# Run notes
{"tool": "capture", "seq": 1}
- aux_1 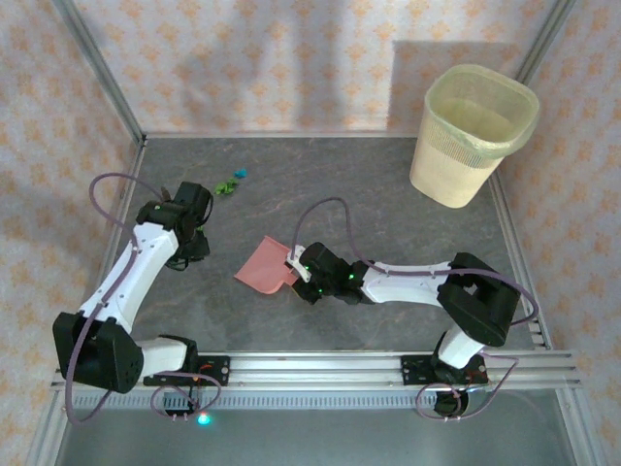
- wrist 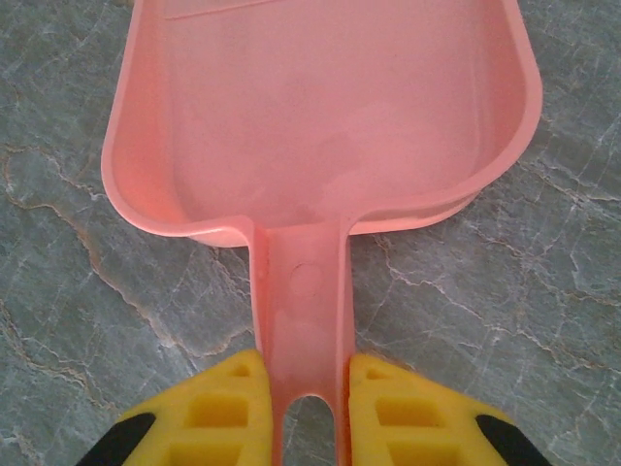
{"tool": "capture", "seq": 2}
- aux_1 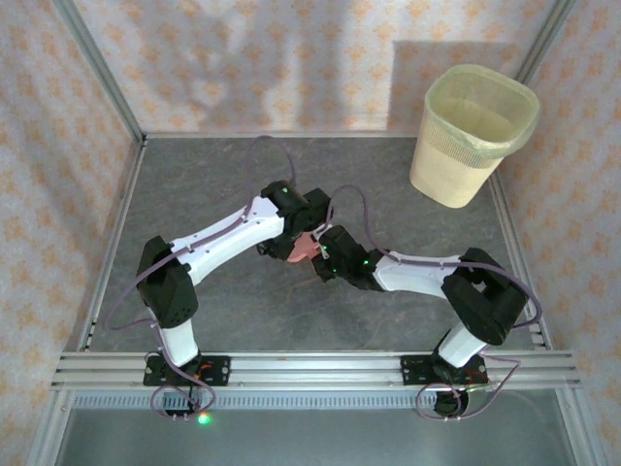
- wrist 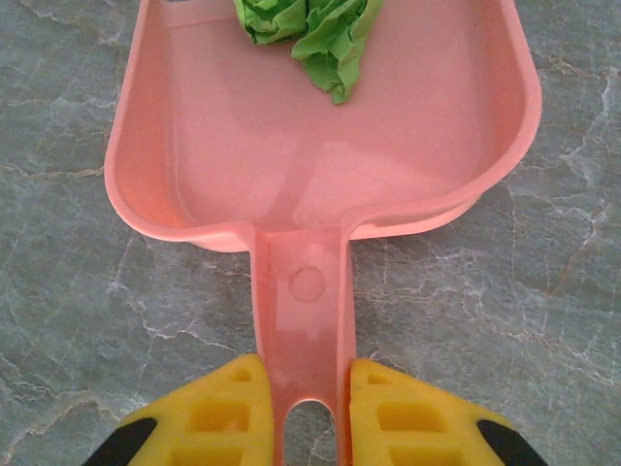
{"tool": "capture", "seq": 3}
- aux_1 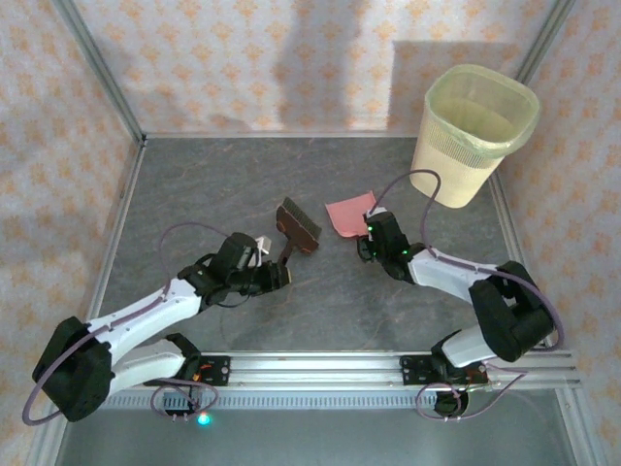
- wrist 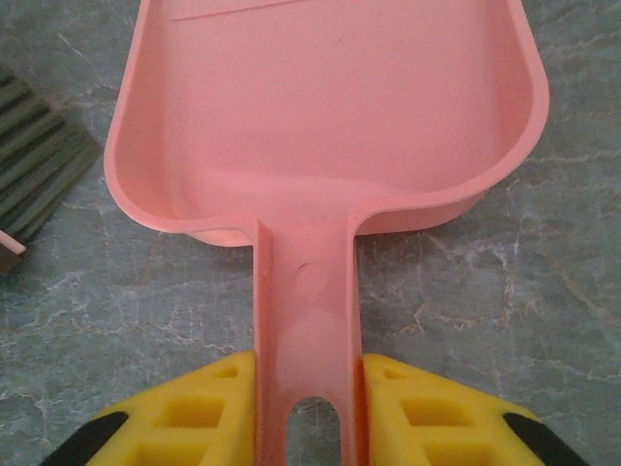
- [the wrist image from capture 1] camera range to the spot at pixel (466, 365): 12.6 centimeters
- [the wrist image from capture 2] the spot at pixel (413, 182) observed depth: 13.4 centimeters
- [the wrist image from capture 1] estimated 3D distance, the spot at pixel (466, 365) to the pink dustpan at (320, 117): 10.2 centimeters
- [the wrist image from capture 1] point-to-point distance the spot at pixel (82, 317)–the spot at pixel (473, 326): 14.4 centimeters
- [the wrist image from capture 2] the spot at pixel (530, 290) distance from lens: 13.0 centimeters
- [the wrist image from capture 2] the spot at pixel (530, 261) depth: 13.2 centimeters
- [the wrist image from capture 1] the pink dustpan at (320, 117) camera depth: 14.5 centimeters
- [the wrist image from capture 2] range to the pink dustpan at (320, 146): 14.2 centimeters
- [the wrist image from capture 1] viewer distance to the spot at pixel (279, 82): 15.0 centimeters
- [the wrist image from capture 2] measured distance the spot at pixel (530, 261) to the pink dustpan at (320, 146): 8.5 centimeters
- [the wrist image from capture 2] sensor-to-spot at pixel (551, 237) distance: 13.3 centimeters
